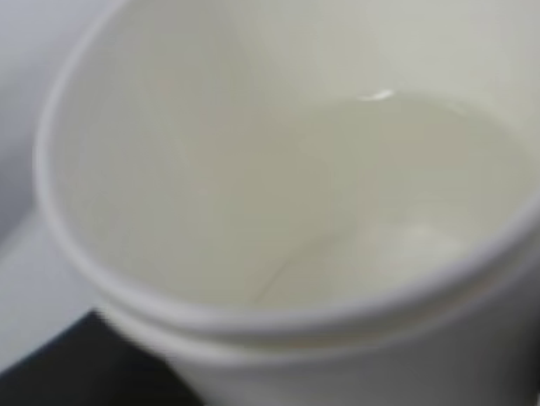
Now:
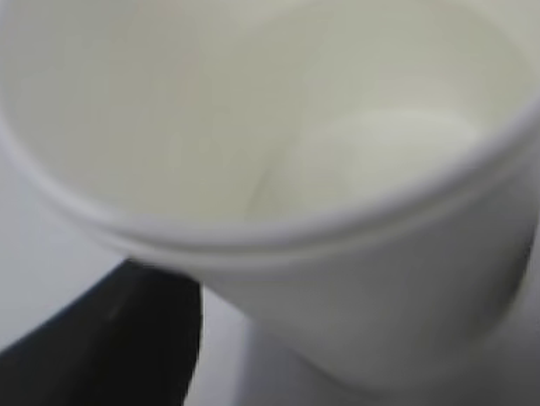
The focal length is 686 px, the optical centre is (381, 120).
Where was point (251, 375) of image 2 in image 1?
out of view
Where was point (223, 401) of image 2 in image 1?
out of view
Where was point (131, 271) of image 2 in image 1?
on the gripper
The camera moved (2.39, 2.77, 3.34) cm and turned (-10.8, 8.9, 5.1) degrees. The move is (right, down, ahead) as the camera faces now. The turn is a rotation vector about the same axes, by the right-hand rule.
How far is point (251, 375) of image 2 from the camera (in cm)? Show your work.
In image 1: out of view, so can't triangulate
Estimated depth ~ 14.6 cm
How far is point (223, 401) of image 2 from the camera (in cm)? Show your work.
In image 1: out of view, so can't triangulate
Estimated depth ~ 14.4 cm
